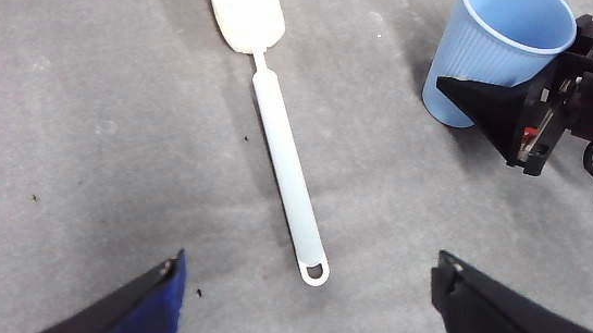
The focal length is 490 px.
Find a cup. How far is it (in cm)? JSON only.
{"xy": [509, 26], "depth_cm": 37.5}
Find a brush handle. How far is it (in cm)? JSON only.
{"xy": [270, 98], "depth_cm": 36.8}
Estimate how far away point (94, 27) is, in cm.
39.5
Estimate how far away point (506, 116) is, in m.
0.339
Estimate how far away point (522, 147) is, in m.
0.339
